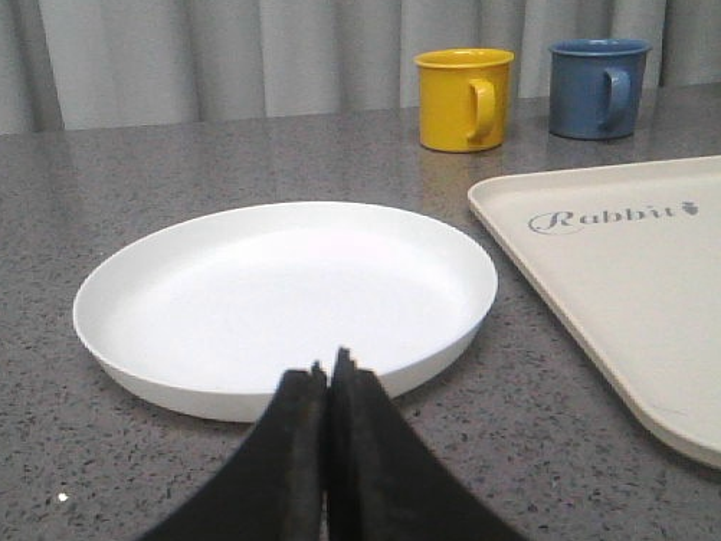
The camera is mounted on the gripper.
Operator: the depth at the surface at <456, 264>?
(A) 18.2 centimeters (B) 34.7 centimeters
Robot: (B) 34.7 centimeters
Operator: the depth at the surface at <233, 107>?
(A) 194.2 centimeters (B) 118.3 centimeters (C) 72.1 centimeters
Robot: (C) 72.1 centimeters
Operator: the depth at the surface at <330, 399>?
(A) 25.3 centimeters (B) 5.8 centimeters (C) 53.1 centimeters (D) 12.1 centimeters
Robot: (D) 12.1 centimeters
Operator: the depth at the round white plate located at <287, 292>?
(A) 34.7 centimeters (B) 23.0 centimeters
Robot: (A) 34.7 centimeters
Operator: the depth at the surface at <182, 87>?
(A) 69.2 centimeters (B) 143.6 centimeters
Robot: (A) 69.2 centimeters
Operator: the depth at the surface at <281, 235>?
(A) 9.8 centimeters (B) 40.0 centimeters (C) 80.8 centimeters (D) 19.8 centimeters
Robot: (B) 40.0 centimeters
